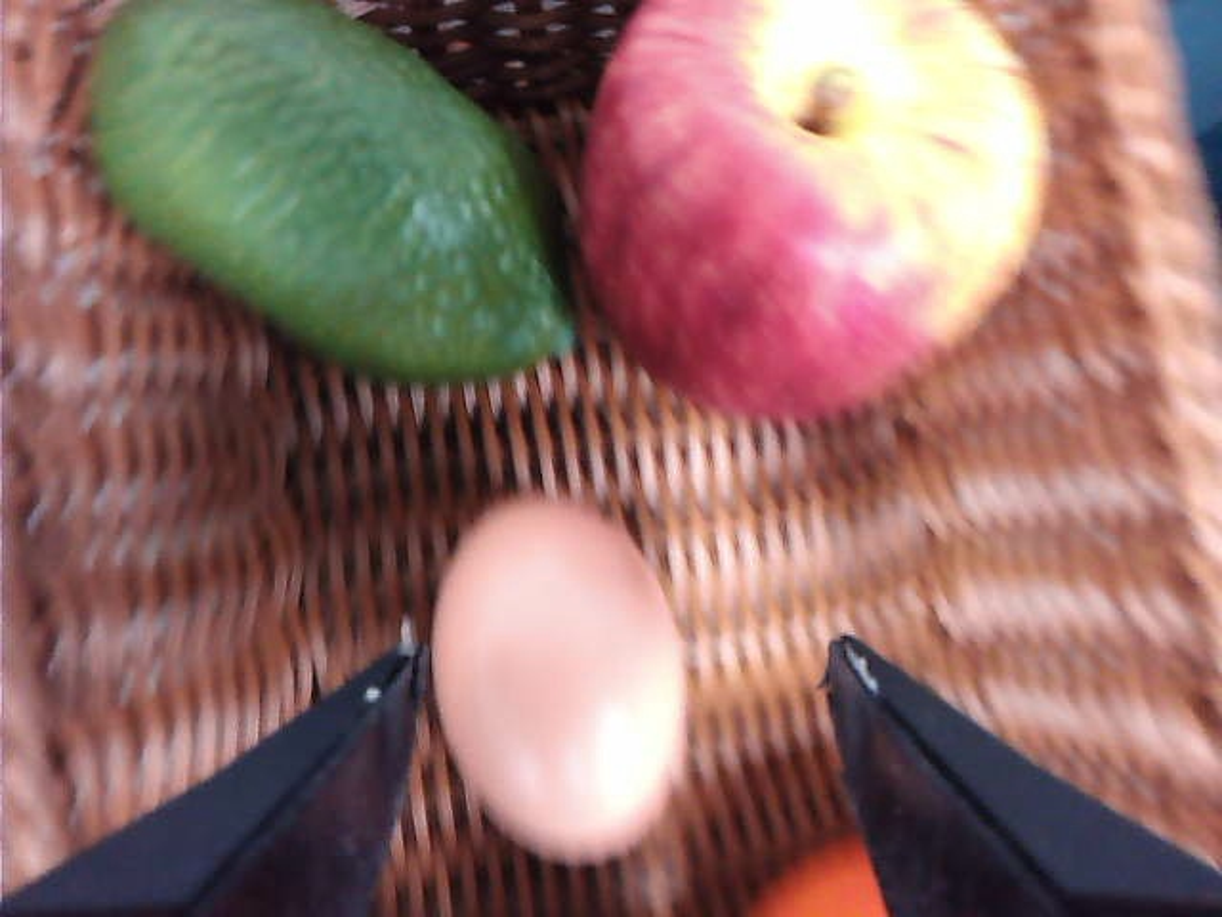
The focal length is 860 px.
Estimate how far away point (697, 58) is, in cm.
12.0
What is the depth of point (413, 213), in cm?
13.2
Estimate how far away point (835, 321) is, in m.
0.122
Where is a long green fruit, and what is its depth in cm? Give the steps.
Position in the image: (314, 180)
Edges: (256, 309), (425, 61)
Size in pixels = √((425 − 256)² + (309 − 61)²) = 300 px
Actual size ≈ 4.8 cm
Distance from the camera = focal length × actual size / size in pixels = 860 × 4.8 / 300 = 13.8 cm
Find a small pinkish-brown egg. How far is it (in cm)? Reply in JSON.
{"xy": [558, 671], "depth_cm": 14.2}
